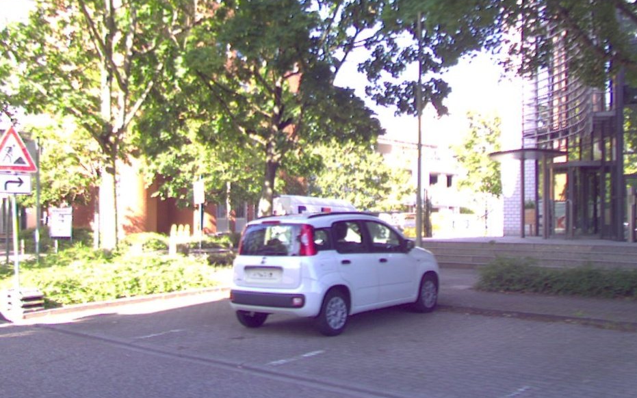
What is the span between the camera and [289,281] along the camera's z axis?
8.38 metres

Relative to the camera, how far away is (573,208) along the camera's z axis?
67.4 ft

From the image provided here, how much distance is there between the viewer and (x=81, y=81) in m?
19.5

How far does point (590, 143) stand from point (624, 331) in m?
13.8

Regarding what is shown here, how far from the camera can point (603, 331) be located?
863 centimetres

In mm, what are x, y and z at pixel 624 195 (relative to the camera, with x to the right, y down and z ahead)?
(8148, -91, 18520)

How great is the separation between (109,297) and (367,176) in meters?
37.3

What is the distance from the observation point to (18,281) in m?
11.4

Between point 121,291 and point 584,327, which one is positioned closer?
point 584,327

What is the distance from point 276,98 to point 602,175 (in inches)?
388

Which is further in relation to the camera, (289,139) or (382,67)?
(382,67)

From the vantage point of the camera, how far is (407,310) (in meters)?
10.6

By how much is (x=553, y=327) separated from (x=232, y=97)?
10.7 meters

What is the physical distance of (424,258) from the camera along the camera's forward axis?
33.6ft

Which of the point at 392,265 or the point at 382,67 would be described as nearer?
the point at 392,265

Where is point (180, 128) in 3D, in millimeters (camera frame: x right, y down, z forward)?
(-4301, -2108, 21073)

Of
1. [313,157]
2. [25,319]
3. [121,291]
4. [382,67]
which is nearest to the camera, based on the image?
[25,319]

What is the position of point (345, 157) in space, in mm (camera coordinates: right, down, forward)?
(1940, -2864, 48883)

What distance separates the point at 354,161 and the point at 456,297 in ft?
121

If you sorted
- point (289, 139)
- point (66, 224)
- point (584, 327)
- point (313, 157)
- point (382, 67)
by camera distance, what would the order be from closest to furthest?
point (584, 327), point (289, 139), point (382, 67), point (313, 157), point (66, 224)

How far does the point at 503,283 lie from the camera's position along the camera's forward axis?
1210 centimetres

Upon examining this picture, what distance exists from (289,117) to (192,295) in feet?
17.9

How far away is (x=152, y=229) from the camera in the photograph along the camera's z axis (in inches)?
1651
